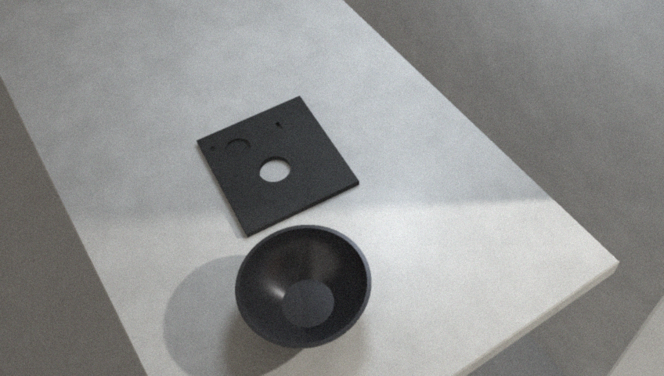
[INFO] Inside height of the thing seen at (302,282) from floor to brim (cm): 5
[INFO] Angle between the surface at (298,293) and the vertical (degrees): 90
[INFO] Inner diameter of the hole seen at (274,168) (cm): 4
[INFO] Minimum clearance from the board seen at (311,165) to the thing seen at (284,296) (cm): 6
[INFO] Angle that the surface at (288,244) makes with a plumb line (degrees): 34
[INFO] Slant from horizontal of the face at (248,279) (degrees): 60
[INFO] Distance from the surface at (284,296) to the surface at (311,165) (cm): 19
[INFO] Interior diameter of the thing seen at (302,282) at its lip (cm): 14
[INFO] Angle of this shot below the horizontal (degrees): 54
